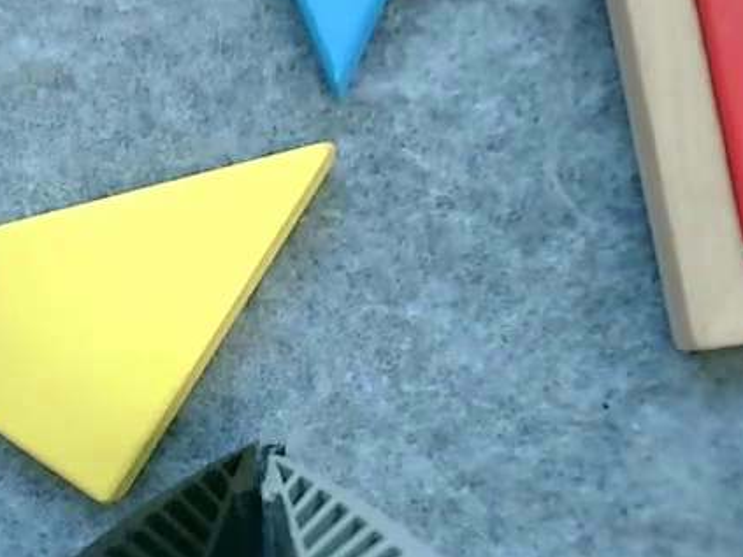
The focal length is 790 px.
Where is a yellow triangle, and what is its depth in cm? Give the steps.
Pixel: (81, 317)
Edge pixels: (60, 210), (130, 484)
Span in pixels = √((130 − 60)² + (484 − 210)²) = 283 px
True span ≈ 4.5 cm
Depth = focal length × true span ÷ span in pixels = 790 × 4.5 ÷ 283 = 12.6 cm
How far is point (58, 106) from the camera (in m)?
0.136
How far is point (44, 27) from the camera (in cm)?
13.7
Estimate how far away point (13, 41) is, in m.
0.137
